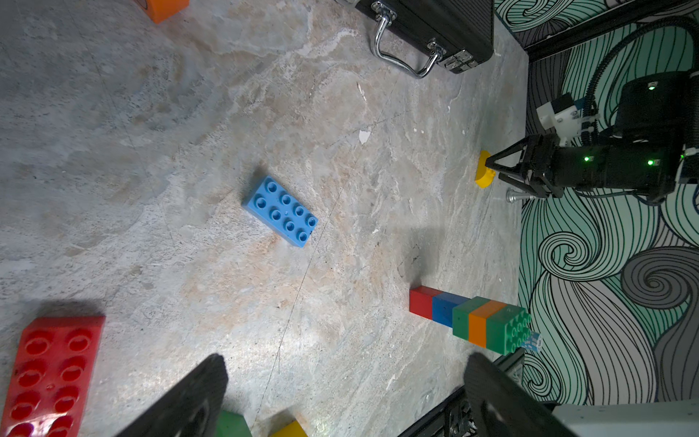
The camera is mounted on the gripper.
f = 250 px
Operator: Is 300 millimeters more than the distance from the fingertips to the black briefcase seen at [447, 28]? Return a boolean.
Robot: False
